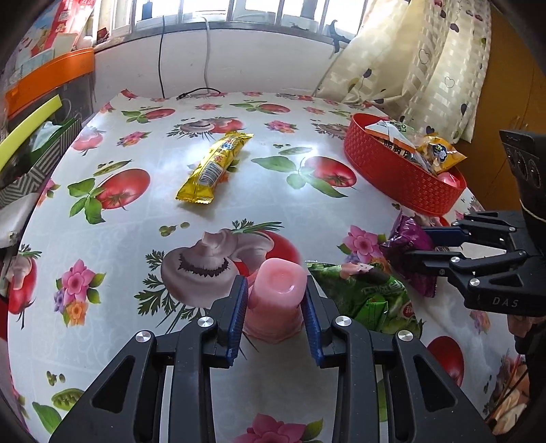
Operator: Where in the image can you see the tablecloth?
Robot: <143, 239>
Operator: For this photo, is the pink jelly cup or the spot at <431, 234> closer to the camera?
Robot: pink jelly cup
